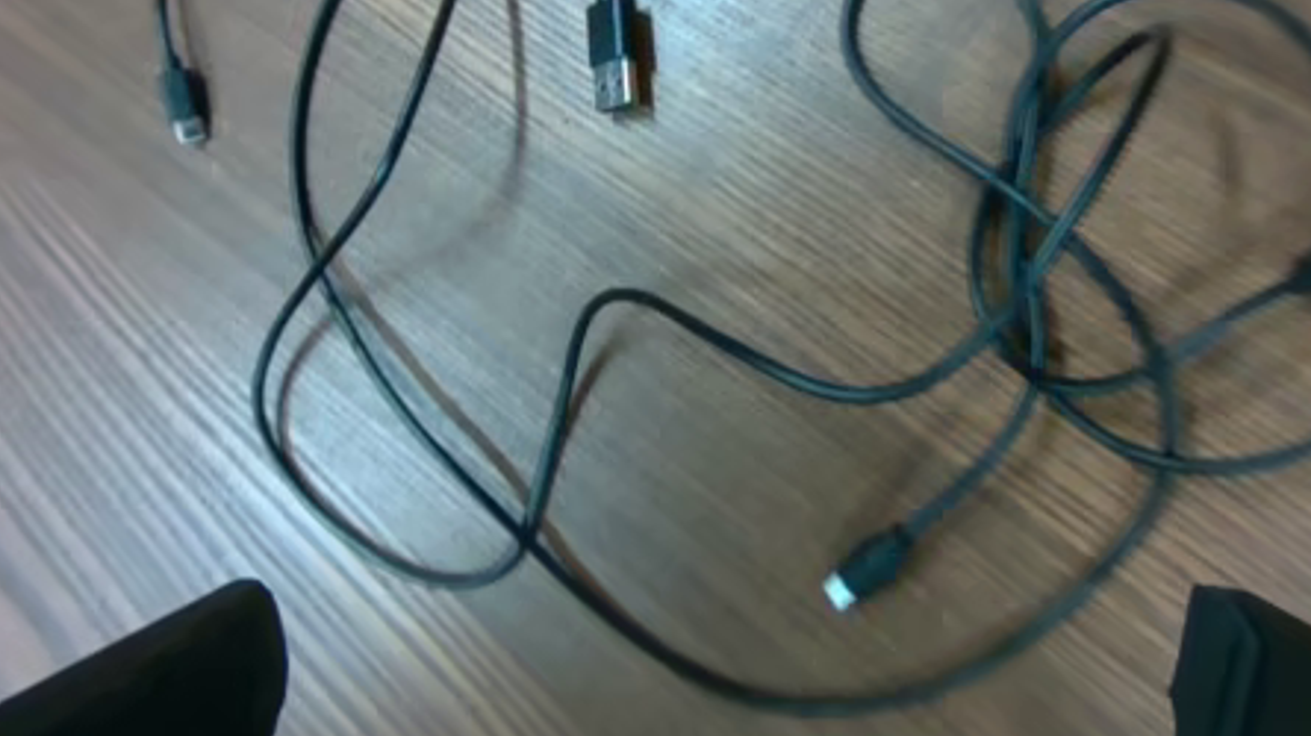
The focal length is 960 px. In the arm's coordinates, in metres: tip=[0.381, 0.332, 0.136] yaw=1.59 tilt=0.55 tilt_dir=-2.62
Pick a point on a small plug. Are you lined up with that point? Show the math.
Small plug: pixel (867, 569)
Going straight down, the gripper lands at: (915, 455)
Gap right in the image: about -0.011 m
Gap up in the image: about -0.028 m
Image right, in the arm's axes = (cos(yaw), sin(yaw)) = (cos(1.59), sin(1.59)) = (-0.019, 1.000)
Image up, in the arm's axes = (-sin(yaw), cos(yaw)) = (-1.000, -0.019)
Move = gap right * image right + gap up * image up = -0.011 * (-0.019, 1.000) + (-0.028) * (-1.000, -0.019) = (0.028, -0.010) m
Goal = tip + move = (0.381, 0.332) + (0.028, -0.010) = (0.409, 0.322) m
Distance to move = sqrt(0.028^2 + (-0.010)^2) = 0.030 m
Lined up (within 0.02 m)? 0.030 >= 0.02, so no
